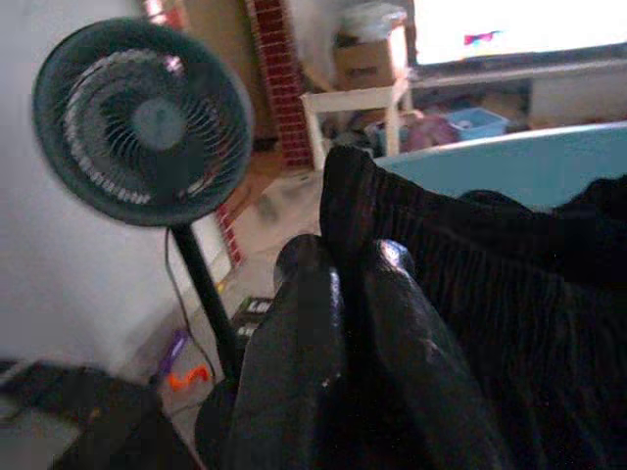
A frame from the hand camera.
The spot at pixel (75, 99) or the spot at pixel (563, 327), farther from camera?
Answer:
The spot at pixel (75, 99)
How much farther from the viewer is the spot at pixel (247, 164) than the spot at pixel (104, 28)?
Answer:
Roughly 10 cm
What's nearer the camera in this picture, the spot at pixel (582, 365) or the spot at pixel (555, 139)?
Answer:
The spot at pixel (582, 365)
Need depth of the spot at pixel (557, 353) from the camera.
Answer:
Roughly 10 cm
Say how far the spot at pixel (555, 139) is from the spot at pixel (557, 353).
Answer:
Roughly 41 cm
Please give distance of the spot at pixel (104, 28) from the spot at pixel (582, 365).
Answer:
Roughly 57 cm
